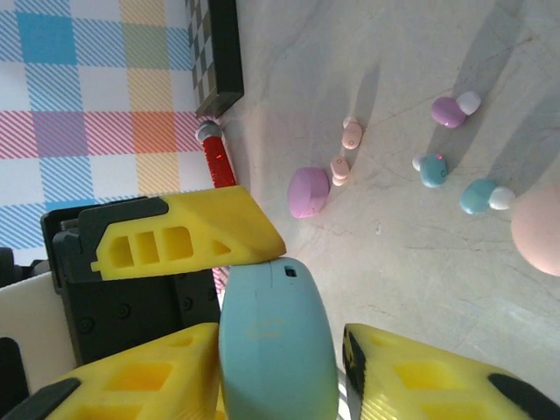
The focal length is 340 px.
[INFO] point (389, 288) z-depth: 0.28 metres
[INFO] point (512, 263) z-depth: 0.19 metres
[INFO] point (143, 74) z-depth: 0.72 metres
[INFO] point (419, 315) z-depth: 0.25 metres
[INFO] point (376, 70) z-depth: 0.27 metres
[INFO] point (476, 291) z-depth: 0.21 metres
